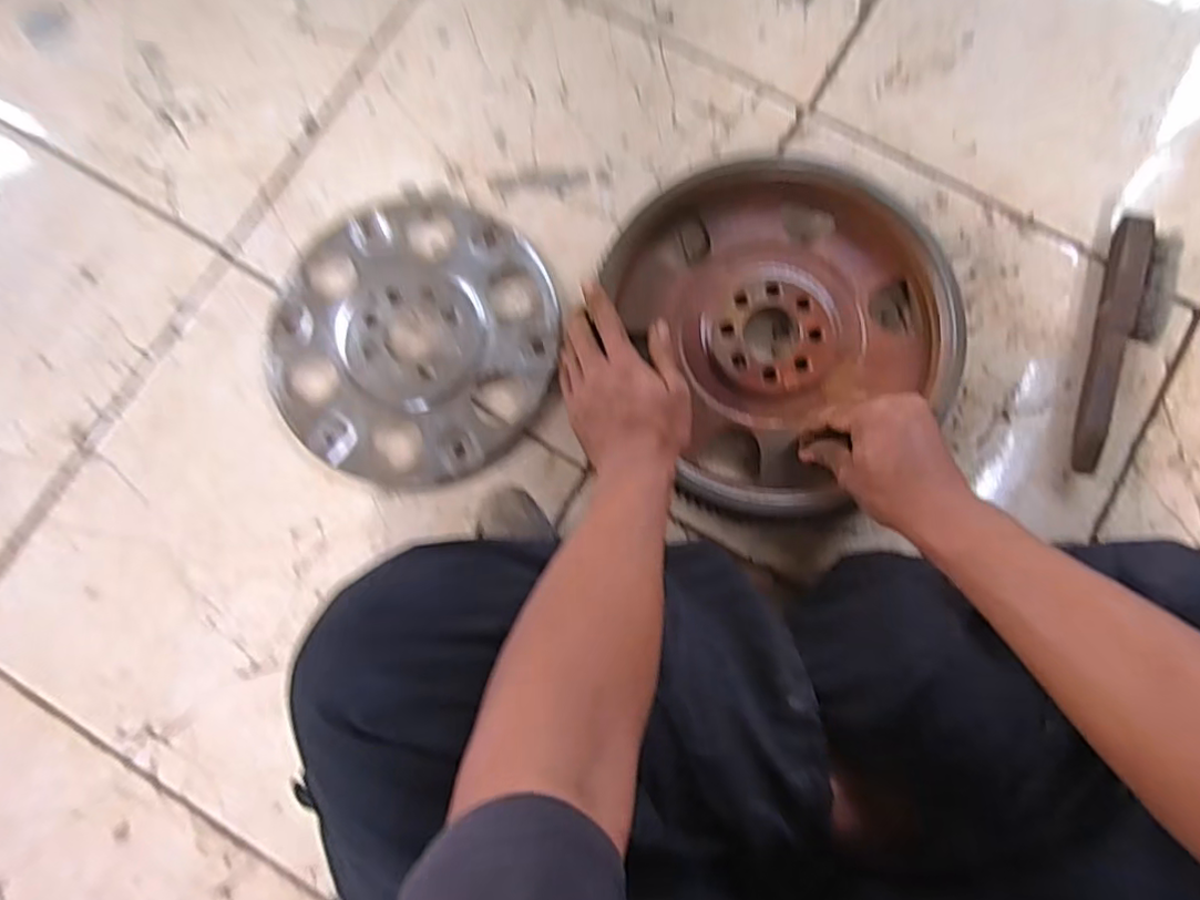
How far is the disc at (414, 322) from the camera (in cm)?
62.5
